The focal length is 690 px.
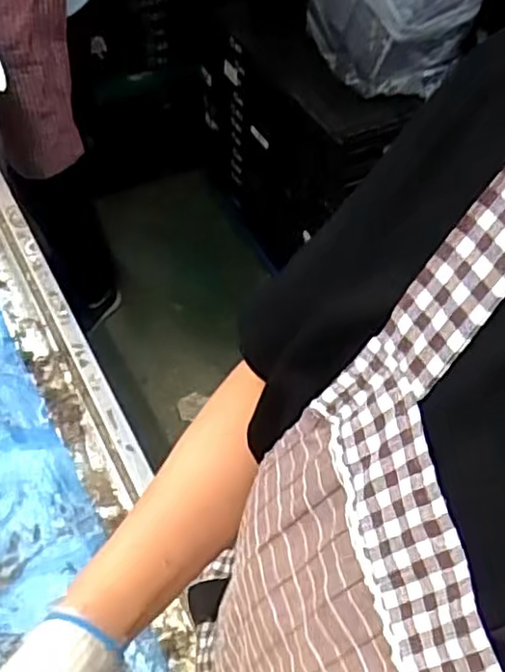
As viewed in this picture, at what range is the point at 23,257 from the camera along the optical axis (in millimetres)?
798

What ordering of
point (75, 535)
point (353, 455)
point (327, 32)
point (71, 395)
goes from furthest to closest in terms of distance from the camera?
point (327, 32), point (71, 395), point (75, 535), point (353, 455)

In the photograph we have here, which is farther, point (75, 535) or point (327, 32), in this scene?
point (327, 32)

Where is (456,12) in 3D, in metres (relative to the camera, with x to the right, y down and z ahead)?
(0.340, -0.534, 1.205)

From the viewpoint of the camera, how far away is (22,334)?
0.749m

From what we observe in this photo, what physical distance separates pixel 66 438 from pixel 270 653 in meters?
0.416

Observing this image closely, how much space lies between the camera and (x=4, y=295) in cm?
78.0

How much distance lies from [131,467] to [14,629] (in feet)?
0.542

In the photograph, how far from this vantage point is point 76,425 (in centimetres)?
67.5

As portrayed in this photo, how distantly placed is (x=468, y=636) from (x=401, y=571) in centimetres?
3.6

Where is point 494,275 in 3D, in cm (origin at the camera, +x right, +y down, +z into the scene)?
(8.3, -2.0, 23.7)

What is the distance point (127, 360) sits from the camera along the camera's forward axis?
1699 mm

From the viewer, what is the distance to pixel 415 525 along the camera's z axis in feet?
0.783

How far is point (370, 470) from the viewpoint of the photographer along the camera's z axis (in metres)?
0.260

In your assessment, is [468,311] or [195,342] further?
[195,342]

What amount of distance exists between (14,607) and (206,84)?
1205 millimetres

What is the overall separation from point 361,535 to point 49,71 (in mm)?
1048

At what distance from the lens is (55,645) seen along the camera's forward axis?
34.3cm

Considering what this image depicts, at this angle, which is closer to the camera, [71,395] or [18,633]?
[18,633]

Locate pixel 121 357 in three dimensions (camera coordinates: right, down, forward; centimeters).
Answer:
(-31.3, 5.7, 167.9)

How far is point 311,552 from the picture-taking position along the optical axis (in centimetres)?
28.0

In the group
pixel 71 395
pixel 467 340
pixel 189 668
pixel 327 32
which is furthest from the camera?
pixel 327 32

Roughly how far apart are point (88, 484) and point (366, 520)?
43.3 cm
